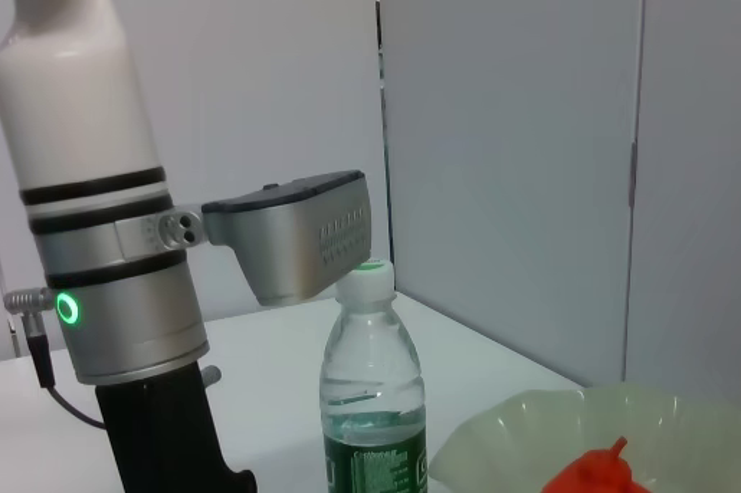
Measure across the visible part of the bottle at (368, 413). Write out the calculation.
Real size ≈ 5.8 cm
Endpoints: (321, 415), (425, 411)
Apparent size = √((425 − 321)² + (415 − 411)²) = 104 px
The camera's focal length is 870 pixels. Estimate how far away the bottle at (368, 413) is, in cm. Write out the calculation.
Distance = focal length × real size / apparent size = 870 × 5.8 / 104 = 48.5 cm
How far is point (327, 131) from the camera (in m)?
0.942
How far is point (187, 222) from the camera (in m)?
0.360
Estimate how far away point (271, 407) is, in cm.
72.8
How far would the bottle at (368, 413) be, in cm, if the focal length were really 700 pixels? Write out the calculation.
Distance = focal length × real size / apparent size = 700 × 5.8 / 104 = 39.0 cm
